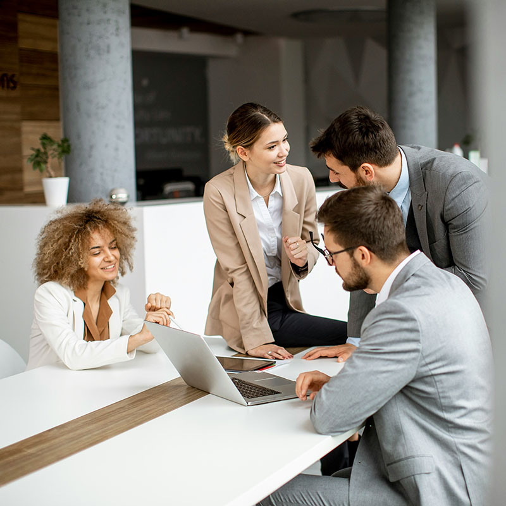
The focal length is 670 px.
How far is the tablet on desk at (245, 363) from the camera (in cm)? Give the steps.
Edges: (218, 360), (275, 363)
Actual span ≈ 20.4 cm
Span in the image = √((275 - 218)² + (363 - 360)²) = 57 px
Distance from the camera = focal length × actual span / span in the image = 670 × 20.4 / 57 = 239.8 cm
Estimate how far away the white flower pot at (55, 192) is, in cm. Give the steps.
Edges: (55, 177), (55, 208)
Actual span ≈ 19.3 cm
Span in the image = 208 - 177 = 31 px
Distance from the camera = focal length × actual span / span in the image = 670 × 19.3 / 31 = 417.1 cm
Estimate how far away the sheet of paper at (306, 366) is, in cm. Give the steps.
Edges: (268, 372), (344, 363)
Actual span ≈ 26.2 cm
Span in the image = √((344 - 268)² + (372 - 363)²) = 77 px
Distance from the camera = focal length × actual span / span in the image = 670 × 26.2 / 77 = 228.0 cm
